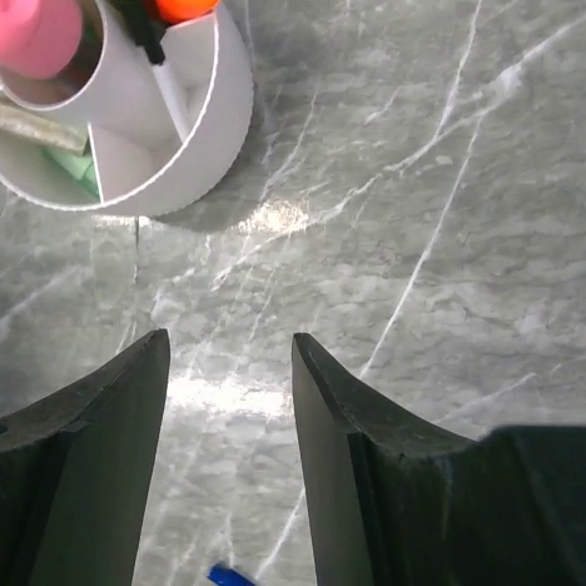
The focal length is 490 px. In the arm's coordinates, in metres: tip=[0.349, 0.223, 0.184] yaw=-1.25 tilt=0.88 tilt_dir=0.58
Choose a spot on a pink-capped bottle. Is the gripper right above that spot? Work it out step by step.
Pink-capped bottle: pixel (33, 29)
Where the gripper would land: (318, 303)
Error right in the picture ≈ -0.085 m
Error up in the picture ≈ 0.115 m
Picture right, in the arm's axes = (cos(yaw), sin(yaw)) = (cos(-1.25), sin(-1.25)) = (0.315, -0.949)
Picture up, in the arm's axes = (-sin(yaw), cos(yaw)) = (0.949, 0.315)
Move = error right × picture right + error up × picture up = -0.085 × (0.315, -0.949) + 0.115 × (0.949, 0.315) = (0.082, 0.117) m
Target = tip + move = (0.349, 0.223) + (0.082, 0.117) = (0.431, 0.340) m
Length of the move = √(0.082² + 0.117²) = 0.143 m
Lined up (within 0.02 m)? 0.143 ≥ 0.02, so no
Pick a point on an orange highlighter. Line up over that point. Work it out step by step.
Orange highlighter: pixel (178, 6)
Where the gripper would land: (318, 303)
Error right in the picture ≈ -0.044 m
Error up in the picture ≈ 0.138 m
Picture right, in the arm's axes = (cos(yaw), sin(yaw)) = (cos(-1.25), sin(-1.25)) = (0.315, -0.949)
Picture up, in the arm's axes = (-sin(yaw), cos(yaw)) = (0.949, 0.315)
Move = error right × picture right + error up × picture up = -0.044 × (0.315, -0.949) + 0.138 × (0.949, 0.315) = (0.117, 0.085) m
Target = tip + move = (0.349, 0.223) + (0.117, 0.085) = (0.466, 0.308) m
Length of the move = √(0.117² + 0.085²) = 0.145 m
Lined up to begin with (within 0.02 m)? 0.145 ≥ 0.02, so no
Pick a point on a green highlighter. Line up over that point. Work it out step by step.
Green highlighter: pixel (75, 165)
Where the gripper would land: (318, 303)
Error right in the picture ≈ -0.138 m
Error up in the picture ≈ 0.084 m
Picture right, in the arm's axes = (cos(yaw), sin(yaw)) = (cos(-1.25), sin(-1.25)) = (0.315, -0.949)
Picture up, in the arm's axes = (-sin(yaw), cos(yaw)) = (0.949, 0.315)
Move = error right × picture right + error up × picture up = -0.138 × (0.315, -0.949) + 0.084 × (0.949, 0.315) = (0.036, 0.157) m
Target = tip + move = (0.349, 0.223) + (0.036, 0.157) = (0.385, 0.380) m
Length of the move = √(0.036² + 0.157²) = 0.161 m
Lined up to begin with (within 0.02 m)? 0.161 ≥ 0.02, so no
